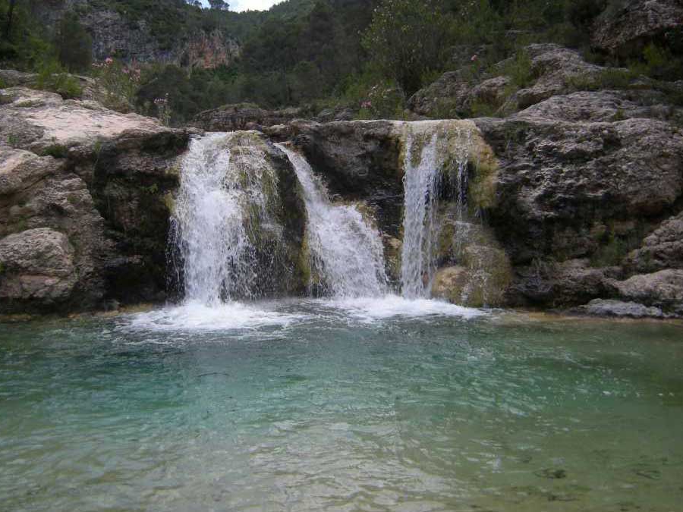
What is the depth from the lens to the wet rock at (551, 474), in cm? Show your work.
Edges: (535, 473), (567, 473)
True size parallel to the image plane: about 22.3 cm
Size in pixels = 567 - 535 = 32 px
Focal length: about 580 px
Distance from the camera = focal length * true size / size in pixels = 580 * 22.3 / 32 = 404.2 cm
